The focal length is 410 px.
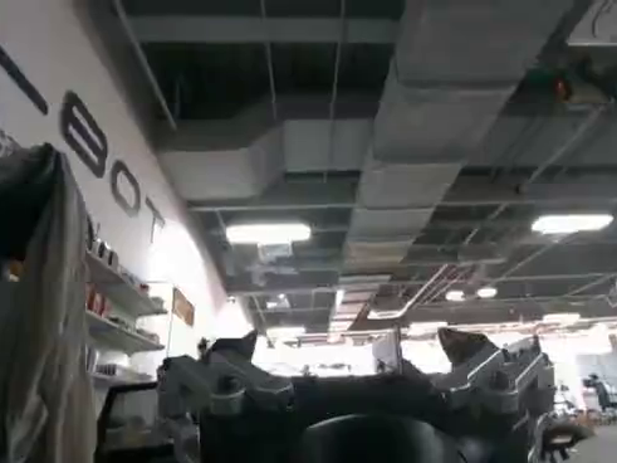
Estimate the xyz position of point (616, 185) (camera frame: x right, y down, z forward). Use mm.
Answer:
(523, -78, 663)

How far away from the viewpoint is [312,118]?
1.877ft

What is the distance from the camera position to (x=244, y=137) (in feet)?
1.90

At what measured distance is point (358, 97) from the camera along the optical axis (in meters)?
0.57

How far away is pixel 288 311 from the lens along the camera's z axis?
3.372ft

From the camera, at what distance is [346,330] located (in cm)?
101.7

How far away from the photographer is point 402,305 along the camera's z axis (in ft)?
3.44

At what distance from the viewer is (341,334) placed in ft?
3.33

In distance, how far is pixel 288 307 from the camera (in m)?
1.03

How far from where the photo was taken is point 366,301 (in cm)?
103.2
